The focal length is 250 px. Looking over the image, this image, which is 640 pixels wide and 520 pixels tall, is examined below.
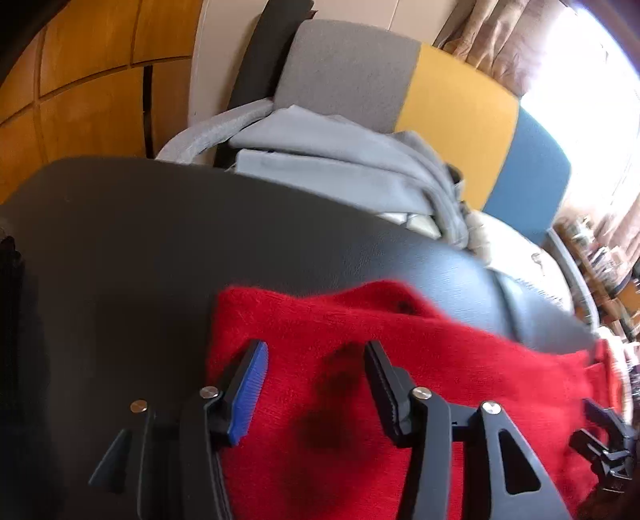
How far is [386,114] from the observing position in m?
0.572

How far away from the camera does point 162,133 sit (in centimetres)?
72.1

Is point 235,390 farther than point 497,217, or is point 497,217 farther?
point 497,217

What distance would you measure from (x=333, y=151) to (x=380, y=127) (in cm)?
27.7

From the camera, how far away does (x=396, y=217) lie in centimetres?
45.5

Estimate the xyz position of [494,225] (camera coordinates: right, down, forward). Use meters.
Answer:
(0.523, -0.158, 0.565)

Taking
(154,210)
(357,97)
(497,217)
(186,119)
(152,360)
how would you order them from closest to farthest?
(152,360), (154,210), (357,97), (497,217), (186,119)

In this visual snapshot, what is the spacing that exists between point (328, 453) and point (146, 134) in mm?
1009

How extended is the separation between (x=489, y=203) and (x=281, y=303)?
838 mm

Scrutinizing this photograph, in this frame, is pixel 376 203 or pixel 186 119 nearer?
pixel 376 203

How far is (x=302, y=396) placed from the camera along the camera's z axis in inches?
4.39

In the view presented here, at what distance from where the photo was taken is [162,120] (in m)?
0.682

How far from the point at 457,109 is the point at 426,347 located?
0.752 m

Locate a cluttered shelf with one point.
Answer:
(600, 256)

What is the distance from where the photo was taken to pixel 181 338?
12.8 centimetres

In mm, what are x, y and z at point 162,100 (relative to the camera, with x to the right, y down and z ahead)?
(-575, -679, 613)

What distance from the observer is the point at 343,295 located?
157 mm

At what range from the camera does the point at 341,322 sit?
0.430ft

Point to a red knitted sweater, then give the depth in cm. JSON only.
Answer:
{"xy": [400, 360], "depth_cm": 12.3}
